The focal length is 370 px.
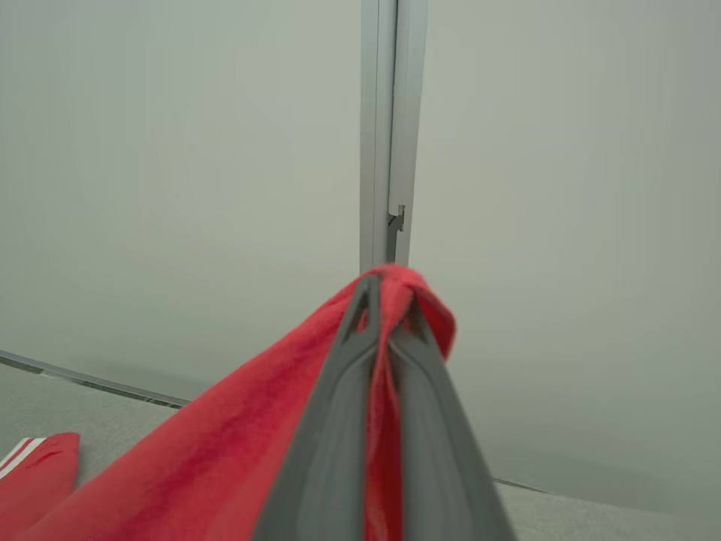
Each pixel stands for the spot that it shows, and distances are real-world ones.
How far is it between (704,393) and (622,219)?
0.26 m

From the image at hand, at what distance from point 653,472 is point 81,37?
0.99 metres

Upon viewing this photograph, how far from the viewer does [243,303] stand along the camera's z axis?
576 mm

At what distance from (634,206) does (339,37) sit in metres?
0.37

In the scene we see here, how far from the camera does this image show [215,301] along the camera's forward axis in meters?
0.59

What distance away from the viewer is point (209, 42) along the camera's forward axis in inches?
17.19

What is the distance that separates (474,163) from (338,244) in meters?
0.20

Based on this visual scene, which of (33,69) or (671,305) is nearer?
(671,305)

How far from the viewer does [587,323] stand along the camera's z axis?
0.43m

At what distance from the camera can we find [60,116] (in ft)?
1.77

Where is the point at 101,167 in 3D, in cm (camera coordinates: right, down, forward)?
(-38.1, -15.2, 55.4)

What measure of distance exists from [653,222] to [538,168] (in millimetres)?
139

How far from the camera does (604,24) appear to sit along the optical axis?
31.7cm

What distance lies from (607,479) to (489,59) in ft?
1.98

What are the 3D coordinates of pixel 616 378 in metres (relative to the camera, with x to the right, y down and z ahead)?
(0.332, 0.141, 0.449)

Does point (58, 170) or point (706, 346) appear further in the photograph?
point (58, 170)

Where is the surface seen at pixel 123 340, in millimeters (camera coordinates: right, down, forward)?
(-433, 128, 693)

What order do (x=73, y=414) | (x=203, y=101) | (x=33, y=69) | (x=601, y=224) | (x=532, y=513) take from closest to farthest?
(x=532, y=513), (x=73, y=414), (x=601, y=224), (x=203, y=101), (x=33, y=69)

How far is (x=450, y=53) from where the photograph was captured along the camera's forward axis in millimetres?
366

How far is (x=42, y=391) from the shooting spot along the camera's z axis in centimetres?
38.0

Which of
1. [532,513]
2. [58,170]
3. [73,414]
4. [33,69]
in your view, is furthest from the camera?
[58,170]

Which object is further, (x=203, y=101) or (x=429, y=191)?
(x=203, y=101)

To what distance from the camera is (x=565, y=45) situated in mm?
332
